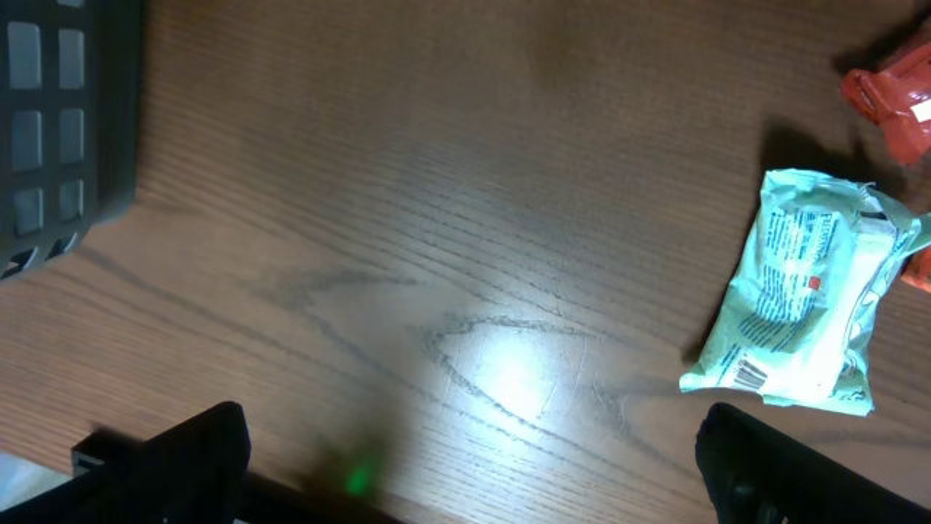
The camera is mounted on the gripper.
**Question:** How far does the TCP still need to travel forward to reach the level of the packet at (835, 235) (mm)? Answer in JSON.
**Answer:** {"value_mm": 109}

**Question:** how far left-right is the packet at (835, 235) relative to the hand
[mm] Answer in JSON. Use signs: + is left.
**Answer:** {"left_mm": -153}

